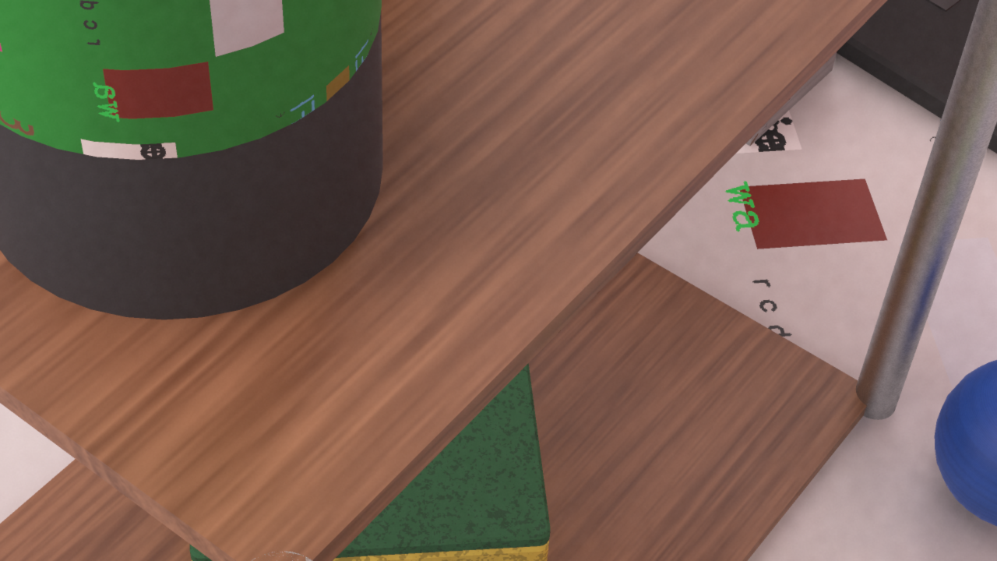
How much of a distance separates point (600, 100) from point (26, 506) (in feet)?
0.974

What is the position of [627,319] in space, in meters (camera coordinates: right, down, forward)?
(0.046, 0.014, 0.629)

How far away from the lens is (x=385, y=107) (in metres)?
0.348

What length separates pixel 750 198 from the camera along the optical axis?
0.680m

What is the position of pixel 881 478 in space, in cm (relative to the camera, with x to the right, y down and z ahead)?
(13.0, 6.7, 59.6)

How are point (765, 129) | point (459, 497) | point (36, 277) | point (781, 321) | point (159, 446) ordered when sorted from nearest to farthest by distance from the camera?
point (159, 446)
point (36, 277)
point (459, 497)
point (781, 321)
point (765, 129)

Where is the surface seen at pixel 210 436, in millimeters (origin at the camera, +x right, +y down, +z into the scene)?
(-48, 26, 294)

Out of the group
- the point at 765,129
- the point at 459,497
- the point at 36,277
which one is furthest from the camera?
the point at 765,129

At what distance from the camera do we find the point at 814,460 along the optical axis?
0.592 m

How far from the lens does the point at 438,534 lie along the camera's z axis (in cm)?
53.5

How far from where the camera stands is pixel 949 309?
0.647 m

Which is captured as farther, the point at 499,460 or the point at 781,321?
the point at 781,321

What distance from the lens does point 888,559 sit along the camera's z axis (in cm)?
57.5

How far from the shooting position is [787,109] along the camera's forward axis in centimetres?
70.9

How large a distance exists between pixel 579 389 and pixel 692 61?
26.1 centimetres

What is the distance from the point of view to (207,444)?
293 mm

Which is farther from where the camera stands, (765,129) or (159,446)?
(765,129)

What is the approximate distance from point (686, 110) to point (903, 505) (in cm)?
28.0

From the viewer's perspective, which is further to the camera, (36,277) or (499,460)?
(499,460)

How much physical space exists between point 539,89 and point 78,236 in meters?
0.102

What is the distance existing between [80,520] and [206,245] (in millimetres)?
292

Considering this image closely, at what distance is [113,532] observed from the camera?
562 mm

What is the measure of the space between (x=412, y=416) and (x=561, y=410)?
306mm
